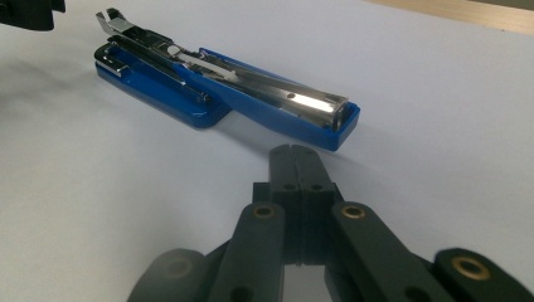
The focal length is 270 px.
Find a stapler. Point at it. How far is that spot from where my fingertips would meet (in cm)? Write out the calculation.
Where the fingertips would meet: pixel (288, 171), depth ≈ 11.2 cm
Stapler: pixel (199, 84), depth ≈ 16.6 cm
Forward = object depth - fingertip depth = 16.6 - 11.2 = 5.4 cm
Right of the fingertips ≈ -4.9 cm
Down from the fingertips ≈ -4.9 cm
Distance = √(forward² + right² + down²) = √(5.4² + (-4.9)² + (-4.9)²) = 8.8 cm
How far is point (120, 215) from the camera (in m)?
0.141
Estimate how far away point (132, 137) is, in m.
0.176
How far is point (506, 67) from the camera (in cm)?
19.3
